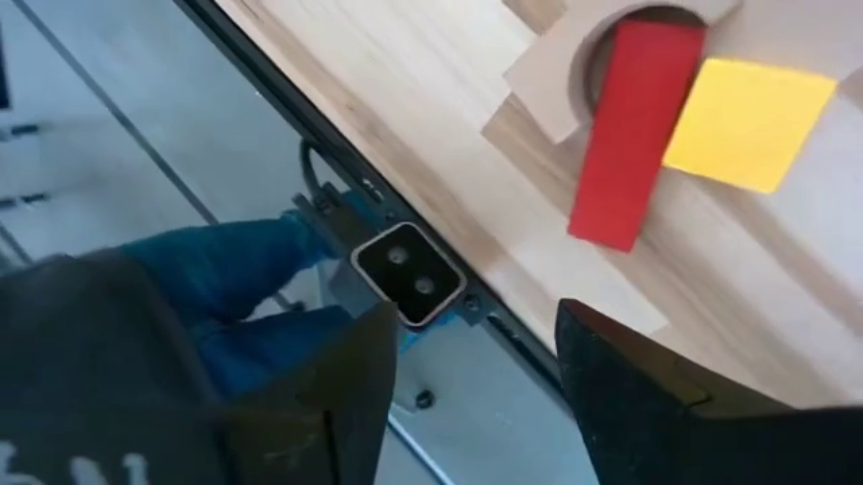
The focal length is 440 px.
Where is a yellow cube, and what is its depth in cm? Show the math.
Pixel: (749, 123)
Opposite edges: (732, 185), (766, 65)
Size in the image = sqrt((766 - 732)**2 + (185 - 65)**2) = 125 px
Actual size ~ 3.2 cm
Distance = focal length * actual size / size in the image = 440 * 3.2 / 125 = 11.3 cm
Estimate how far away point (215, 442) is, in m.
0.036
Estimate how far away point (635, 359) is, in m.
0.073
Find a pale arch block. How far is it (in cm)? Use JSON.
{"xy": [553, 81], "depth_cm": 13.5}
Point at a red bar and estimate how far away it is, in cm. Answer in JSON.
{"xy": [634, 135], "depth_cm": 13.6}
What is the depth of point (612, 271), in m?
0.180
